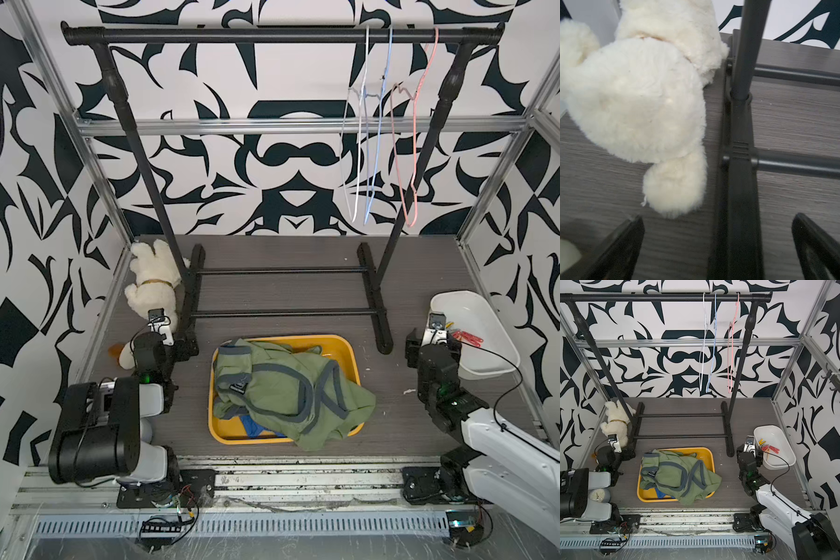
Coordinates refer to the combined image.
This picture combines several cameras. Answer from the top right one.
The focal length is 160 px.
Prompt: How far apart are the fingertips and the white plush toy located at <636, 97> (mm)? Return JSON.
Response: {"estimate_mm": 94}

